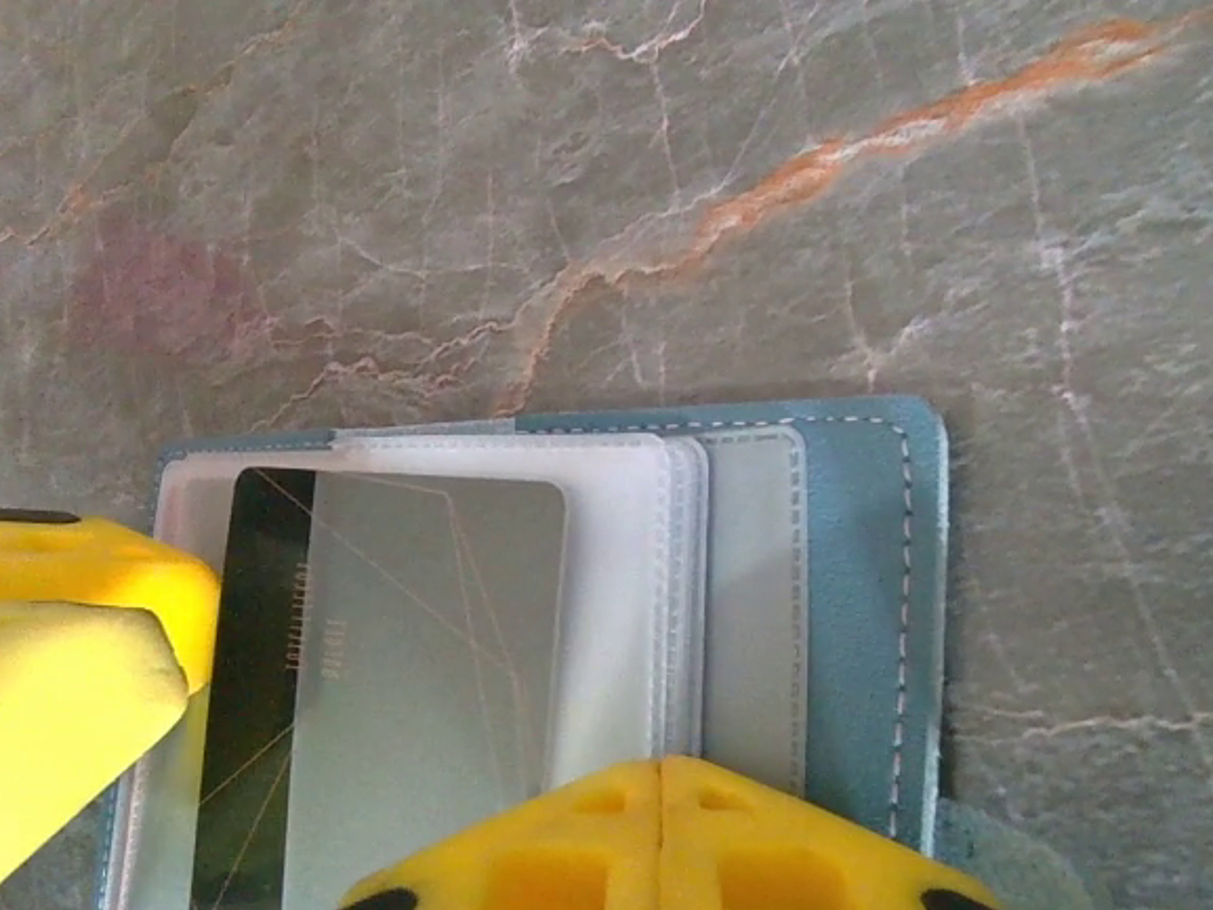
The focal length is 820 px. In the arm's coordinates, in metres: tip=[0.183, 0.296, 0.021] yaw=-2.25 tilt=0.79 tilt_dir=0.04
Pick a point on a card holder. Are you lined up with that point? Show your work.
Card holder: pixel (869, 604)
Going straight down, the gripper lands at: (705, 786)
Gap right in the image: about 0.022 m
Gap up in the image: about 0.022 m
Image right, in the arm's axes = (cos(yaw), sin(yaw)) = (cos(-2.25), sin(-2.25)) = (-0.628, -0.778)
Image up, in the arm's axes = (-sin(yaw), cos(yaw)) = (0.778, -0.628)
Move = gap right * image right + gap up * image up = 0.022 * (-0.628, -0.778) + 0.022 * (0.778, -0.628) = (0.003, -0.031) m
Target = tip + move = (0.183, 0.296) + (0.003, -0.031) = (0.186, 0.265) m
Length of the move = sqrt(0.003^2 + (-0.031)^2) = 0.031 m
Lined up (within 0.02 m)? 0.031 >= 0.02, so no
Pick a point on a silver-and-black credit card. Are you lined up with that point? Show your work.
Silver-and-black credit card: pixel (406, 646)
Going straight down, the gripper lands at: (705, 786)
Gap right in the image: about -0.037 m
Gap up in the image: about 0.016 m
Image right, in the arm's axes = (cos(yaw), sin(yaw)) = (cos(-2.25), sin(-2.25)) = (-0.628, -0.778)
Image up, in the arm's axes = (-sin(yaw), cos(yaw)) = (0.778, -0.628)
Move = gap right * image right + gap up * image up = -0.037 * (-0.628, -0.778) + 0.016 * (0.778, -0.628) = (0.036, 0.019) m
Target = tip + move = (0.183, 0.296) + (0.036, 0.019) = (0.219, 0.315) m
Length of the move = sqrt(0.036^2 + 0.019^2) = 0.041 m
Lined up (within 0.02 m)? 0.041 >= 0.02, so no
